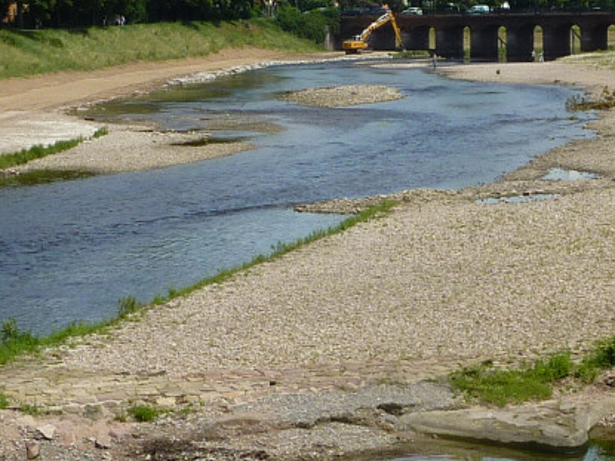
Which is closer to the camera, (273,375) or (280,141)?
(273,375)

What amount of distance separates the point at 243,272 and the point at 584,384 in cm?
1222

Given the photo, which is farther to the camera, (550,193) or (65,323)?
(550,193)

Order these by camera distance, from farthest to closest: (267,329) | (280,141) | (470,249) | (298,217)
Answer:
(280,141), (298,217), (470,249), (267,329)

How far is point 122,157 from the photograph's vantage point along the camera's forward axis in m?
58.5

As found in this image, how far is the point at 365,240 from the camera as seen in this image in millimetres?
34876

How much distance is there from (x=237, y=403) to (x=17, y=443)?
371cm

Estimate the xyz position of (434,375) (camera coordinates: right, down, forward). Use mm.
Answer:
(2324, 2648, 22052)

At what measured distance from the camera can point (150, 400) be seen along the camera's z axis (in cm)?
2131

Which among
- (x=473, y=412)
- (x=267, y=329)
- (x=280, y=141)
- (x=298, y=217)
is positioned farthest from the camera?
(x=280, y=141)

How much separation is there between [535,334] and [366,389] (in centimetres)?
447

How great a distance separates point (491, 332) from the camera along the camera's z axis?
969 inches

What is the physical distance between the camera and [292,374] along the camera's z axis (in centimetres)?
2256

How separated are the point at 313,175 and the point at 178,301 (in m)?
24.5

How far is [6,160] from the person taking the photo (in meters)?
56.2

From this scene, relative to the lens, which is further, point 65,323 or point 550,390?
point 65,323

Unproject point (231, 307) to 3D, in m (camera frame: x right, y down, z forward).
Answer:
(-1.70, 1.74, 27.56)

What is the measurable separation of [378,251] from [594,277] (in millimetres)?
6809

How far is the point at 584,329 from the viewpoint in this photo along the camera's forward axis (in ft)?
79.7

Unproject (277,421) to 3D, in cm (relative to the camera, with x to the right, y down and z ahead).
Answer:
(-50, 322, 2054)

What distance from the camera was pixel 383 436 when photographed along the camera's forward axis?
2029cm

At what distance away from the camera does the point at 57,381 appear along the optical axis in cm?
2259

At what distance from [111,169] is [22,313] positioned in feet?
86.5
